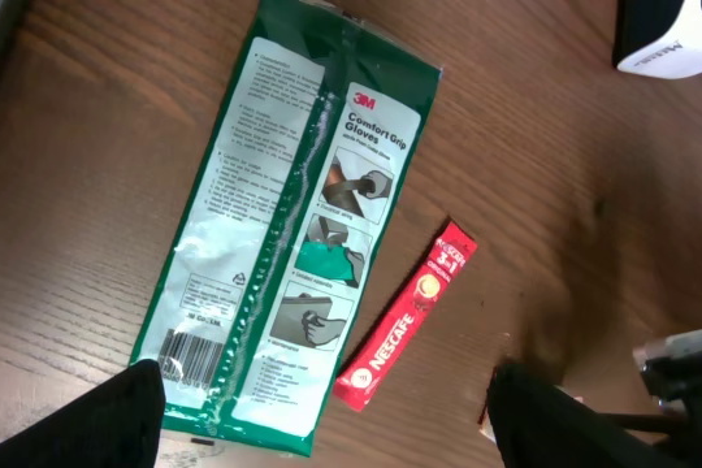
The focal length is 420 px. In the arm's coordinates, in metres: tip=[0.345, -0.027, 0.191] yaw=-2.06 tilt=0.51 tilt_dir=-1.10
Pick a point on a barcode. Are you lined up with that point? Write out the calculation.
Barcode: pixel (187, 356)
Spot straight below the gripper: (234, 273)
Offset right in the picture ≈ -0.030 m
Offset up in the picture ≈ -0.052 m
Picture right, in the arm's axes = (cos(yaw), sin(yaw)) = (cos(-2.06), sin(-2.06)) = (-0.470, -0.883)
Picture up, in the arm's axes = (-sin(yaw), cos(yaw)) = (0.883, -0.470)
Move = offset right × picture right + offset up × picture up = -0.030 × (-0.470, -0.883) + (-0.052) × (0.883, -0.470) = (-0.032, 0.051) m
Target = tip + move = (0.345, -0.027) + (-0.032, 0.051) = (0.313, 0.024) m
Distance to move = √((-0.032)² + 0.051²) = 0.060 m
Lined up (within 0.02 m)? 0.060 ≥ 0.02, so no
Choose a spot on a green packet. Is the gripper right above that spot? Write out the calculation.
Green packet: pixel (326, 104)
Spot straight below the gripper: (234, 273)
Offset right in the picture ≈ 0.060 m
Offset up in the picture ≈ 0.111 m
Picture right, in the arm's axes = (cos(yaw), sin(yaw)) = (cos(-2.06), sin(-2.06)) = (-0.470, -0.883)
Picture up, in the arm's axes = (-sin(yaw), cos(yaw)) = (0.883, -0.470)
Move = offset right × picture right + offset up × picture up = 0.060 × (-0.470, -0.883) + 0.111 × (0.883, -0.470) = (0.070, -0.105) m
Target = tip + move = (0.345, -0.027) + (0.070, -0.105) = (0.415, -0.132) m
Distance to move = √(0.070² + (-0.105)²) = 0.126 m
Lined up (within 0.02 m)? 0.126 ≥ 0.02, so no
